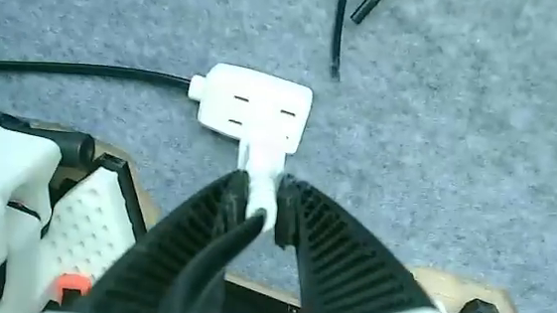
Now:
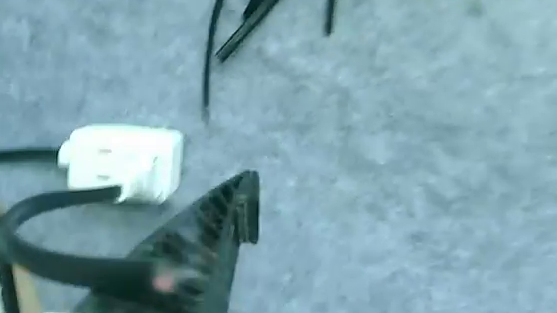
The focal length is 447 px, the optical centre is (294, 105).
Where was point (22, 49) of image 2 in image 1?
out of view
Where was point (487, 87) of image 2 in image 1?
out of view
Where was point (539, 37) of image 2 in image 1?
out of view
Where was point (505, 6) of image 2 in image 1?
out of view
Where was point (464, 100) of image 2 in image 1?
out of view
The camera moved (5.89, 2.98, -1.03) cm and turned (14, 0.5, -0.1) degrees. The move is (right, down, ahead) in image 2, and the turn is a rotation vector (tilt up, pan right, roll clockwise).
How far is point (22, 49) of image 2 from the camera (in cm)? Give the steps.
In image 1: out of view, so can't triangulate
Depth by eye ≈ 22.1 cm
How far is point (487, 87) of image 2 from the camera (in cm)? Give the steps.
In image 1: out of view, so can't triangulate
Depth by eye ≈ 21.2 cm
